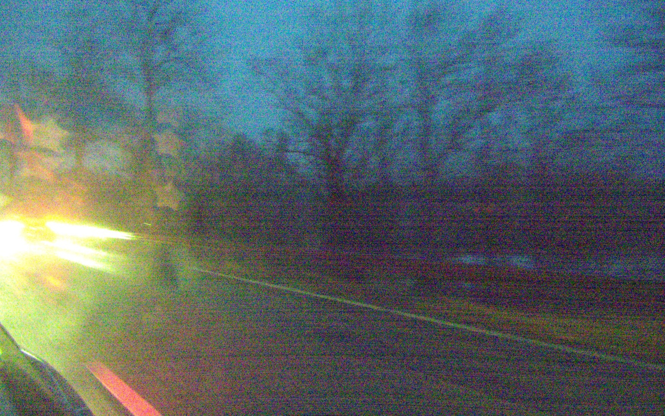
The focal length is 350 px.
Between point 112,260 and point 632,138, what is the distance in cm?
3217

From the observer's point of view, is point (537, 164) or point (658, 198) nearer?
point (658, 198)

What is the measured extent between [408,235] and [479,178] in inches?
498

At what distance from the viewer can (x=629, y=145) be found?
2273 cm

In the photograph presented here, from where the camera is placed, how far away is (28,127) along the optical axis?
155ft

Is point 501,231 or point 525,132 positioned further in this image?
point 525,132

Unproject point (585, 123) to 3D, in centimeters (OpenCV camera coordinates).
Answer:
(2092, -656, 2803)

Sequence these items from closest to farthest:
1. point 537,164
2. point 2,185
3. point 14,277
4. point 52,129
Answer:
point 14,277, point 537,164, point 52,129, point 2,185

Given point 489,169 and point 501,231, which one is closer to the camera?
point 501,231

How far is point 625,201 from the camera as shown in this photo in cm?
2728

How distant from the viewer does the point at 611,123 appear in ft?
85.4

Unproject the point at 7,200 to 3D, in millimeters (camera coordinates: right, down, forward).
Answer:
(-52134, -1047, 56232)

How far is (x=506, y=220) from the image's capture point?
30147 millimetres

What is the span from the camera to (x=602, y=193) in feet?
87.4

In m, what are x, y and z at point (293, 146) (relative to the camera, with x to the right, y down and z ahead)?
(-3.41, -5.90, 34.92)

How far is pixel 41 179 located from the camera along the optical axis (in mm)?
48366

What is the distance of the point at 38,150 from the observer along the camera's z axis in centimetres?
4929

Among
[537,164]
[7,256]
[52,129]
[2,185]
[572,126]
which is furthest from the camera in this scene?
[2,185]

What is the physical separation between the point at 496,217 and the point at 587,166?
929cm

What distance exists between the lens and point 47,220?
15.5 metres

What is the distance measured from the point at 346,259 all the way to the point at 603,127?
23.1m

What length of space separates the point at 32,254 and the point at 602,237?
115 ft

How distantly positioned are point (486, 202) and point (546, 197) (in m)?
4.86
